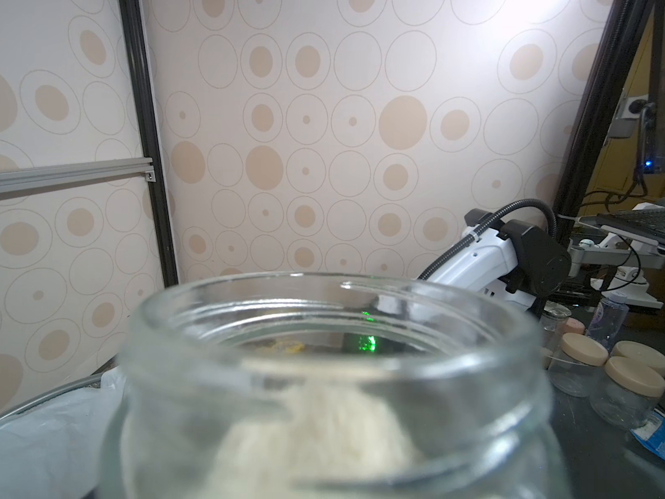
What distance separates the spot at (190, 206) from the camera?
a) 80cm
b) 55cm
a)
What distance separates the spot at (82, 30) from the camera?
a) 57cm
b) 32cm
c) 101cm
a)
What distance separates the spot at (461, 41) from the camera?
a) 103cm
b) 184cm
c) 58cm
c)
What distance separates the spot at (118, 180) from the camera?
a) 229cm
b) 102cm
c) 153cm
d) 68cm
d)
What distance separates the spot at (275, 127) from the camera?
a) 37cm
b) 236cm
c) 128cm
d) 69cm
d)
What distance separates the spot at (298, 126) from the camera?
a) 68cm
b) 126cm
a)
